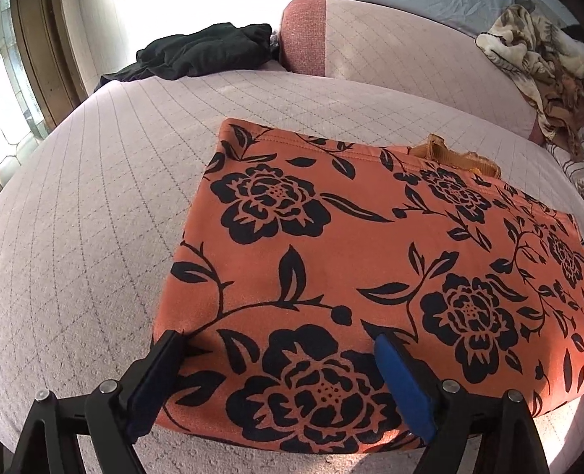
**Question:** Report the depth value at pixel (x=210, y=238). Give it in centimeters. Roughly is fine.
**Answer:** That's 14cm.

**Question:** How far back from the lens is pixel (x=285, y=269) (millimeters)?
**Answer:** Around 135mm.

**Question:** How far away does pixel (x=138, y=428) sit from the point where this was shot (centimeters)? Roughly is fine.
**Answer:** The camera is 5cm from pixel (x=138, y=428).

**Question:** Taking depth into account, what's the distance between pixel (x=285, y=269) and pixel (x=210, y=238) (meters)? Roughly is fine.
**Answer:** Close to 0.05m.

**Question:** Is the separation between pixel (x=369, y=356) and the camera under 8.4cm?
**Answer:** No

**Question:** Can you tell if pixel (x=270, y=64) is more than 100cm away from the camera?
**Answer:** No

